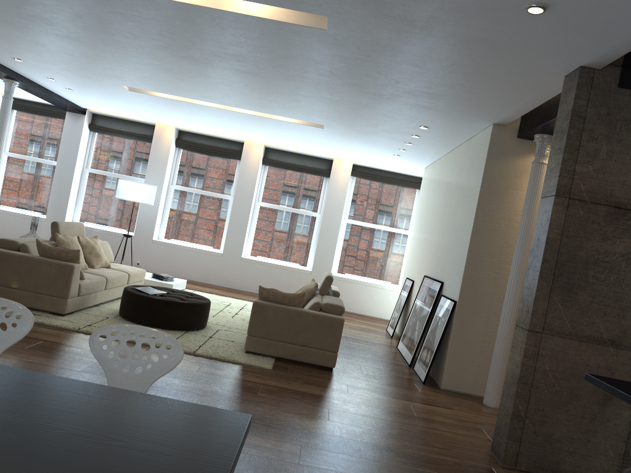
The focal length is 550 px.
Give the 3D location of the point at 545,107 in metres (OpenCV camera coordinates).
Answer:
(2.26, -1.27, 5.37)

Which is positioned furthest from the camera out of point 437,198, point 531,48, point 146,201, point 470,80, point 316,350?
point 146,201

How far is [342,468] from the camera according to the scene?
11.2 ft

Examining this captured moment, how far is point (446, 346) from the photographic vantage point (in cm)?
615

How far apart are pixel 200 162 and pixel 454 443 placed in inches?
337

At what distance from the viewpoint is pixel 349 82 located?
557cm

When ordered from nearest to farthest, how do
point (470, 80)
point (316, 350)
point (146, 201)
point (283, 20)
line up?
1. point (283, 20)
2. point (470, 80)
3. point (316, 350)
4. point (146, 201)

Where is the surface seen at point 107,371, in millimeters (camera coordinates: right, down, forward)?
(-935, 608, 2456)

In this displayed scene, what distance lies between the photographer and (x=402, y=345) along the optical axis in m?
7.74

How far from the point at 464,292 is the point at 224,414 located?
4579 mm

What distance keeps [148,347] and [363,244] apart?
21.7ft

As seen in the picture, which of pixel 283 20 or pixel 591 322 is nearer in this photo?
pixel 591 322

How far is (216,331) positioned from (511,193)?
379 cm

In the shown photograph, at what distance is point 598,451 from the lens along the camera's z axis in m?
3.99

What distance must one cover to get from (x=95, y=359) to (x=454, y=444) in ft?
9.99

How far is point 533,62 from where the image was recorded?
411cm

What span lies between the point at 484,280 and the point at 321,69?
9.45ft

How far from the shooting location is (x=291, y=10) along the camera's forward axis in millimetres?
4280

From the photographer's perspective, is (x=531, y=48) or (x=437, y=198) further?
(x=437, y=198)

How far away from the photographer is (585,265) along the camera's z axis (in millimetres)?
3991

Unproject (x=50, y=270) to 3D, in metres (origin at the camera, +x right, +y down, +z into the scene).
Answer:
(-2.84, 0.36, 5.86)

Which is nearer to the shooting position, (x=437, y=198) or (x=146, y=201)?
(x=437, y=198)

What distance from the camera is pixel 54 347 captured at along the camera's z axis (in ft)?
15.7
